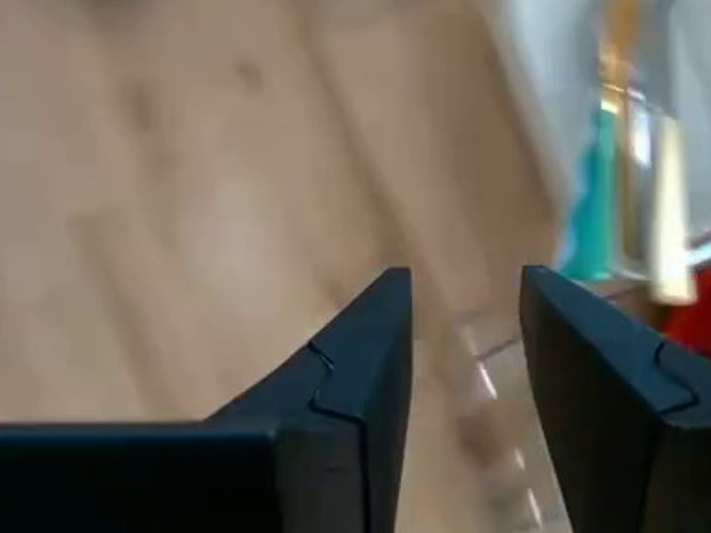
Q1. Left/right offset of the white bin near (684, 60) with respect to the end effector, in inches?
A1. right: 6.4 inches

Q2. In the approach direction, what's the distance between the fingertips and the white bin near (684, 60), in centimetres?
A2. 30.6 centimetres

